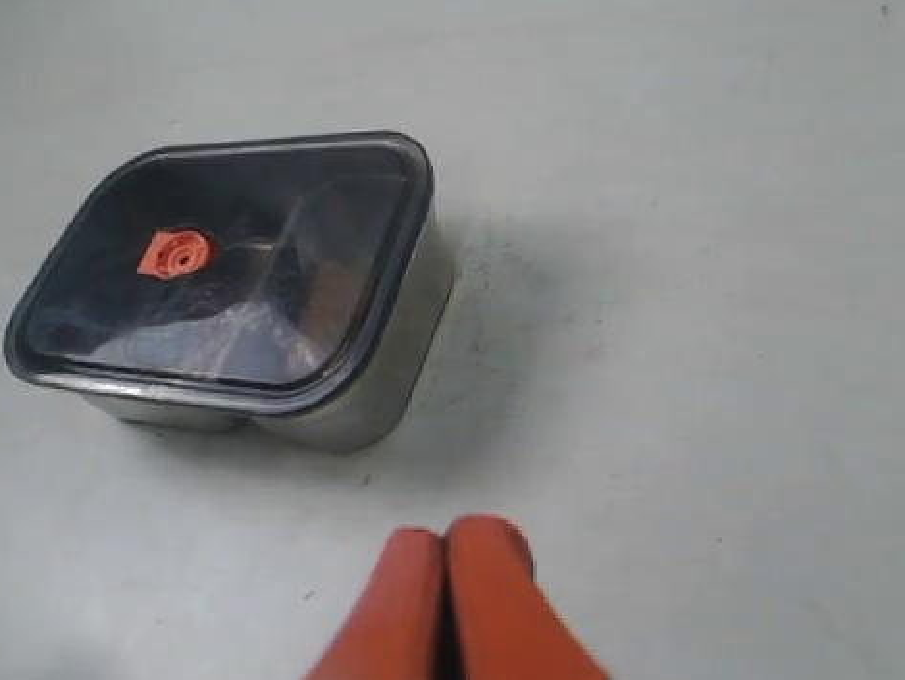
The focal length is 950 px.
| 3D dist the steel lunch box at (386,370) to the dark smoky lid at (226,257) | 106 millimetres |
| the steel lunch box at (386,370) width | 218 millimetres |
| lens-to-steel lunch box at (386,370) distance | 426 millimetres |
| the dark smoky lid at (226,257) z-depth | 467 millimetres |
